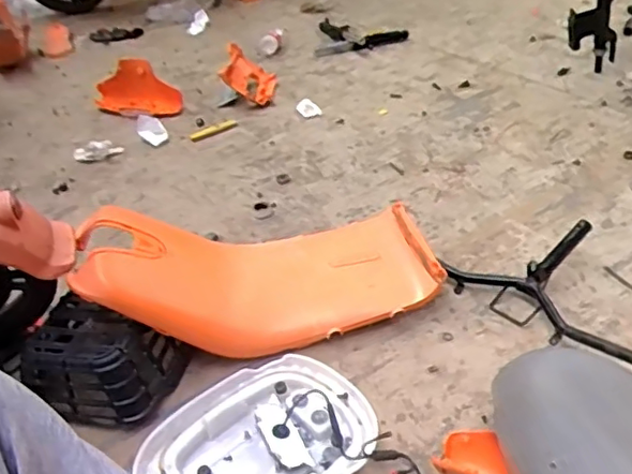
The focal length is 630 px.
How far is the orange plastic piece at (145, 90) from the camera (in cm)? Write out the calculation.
Edges: (95, 100), (183, 101)
Actual size ≈ 23.7 cm
Size in the image = √((183 − 95)² + (101 − 100)²) = 88 px
Depth = focal length × actual size ÷ size in the image = 630 × 23.7 ÷ 88 = 169.7 cm
